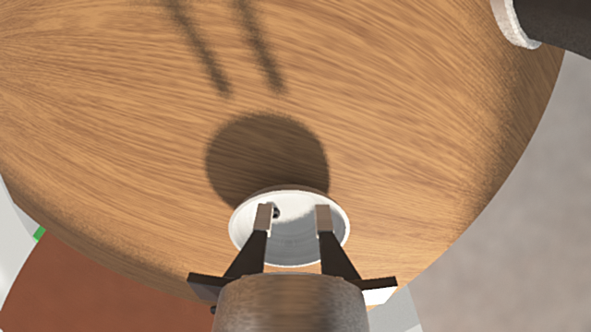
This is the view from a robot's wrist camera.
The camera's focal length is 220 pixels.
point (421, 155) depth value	16.9 cm
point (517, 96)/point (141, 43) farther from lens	Point (517, 96)
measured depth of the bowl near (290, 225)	20.3 cm
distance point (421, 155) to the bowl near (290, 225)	13.8 cm
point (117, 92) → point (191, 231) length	16.0 cm
